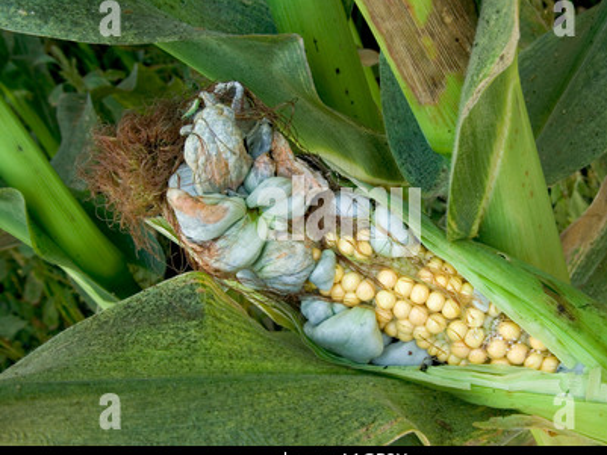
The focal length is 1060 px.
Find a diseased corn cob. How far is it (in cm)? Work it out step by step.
Position in the image: (330, 268)
Endpoints: (185, 153), (554, 371)
Apparent span = √((554 − 185)² + (371 − 153)²) = 429 px
True span ≈ 19.0 cm
Distance from the camera = focal length × true span ÷ apparent span = 1060 × 19.0 ÷ 429 = 46.9 cm
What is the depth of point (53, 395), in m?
0.410
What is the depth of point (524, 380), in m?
0.448
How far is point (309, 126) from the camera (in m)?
0.479
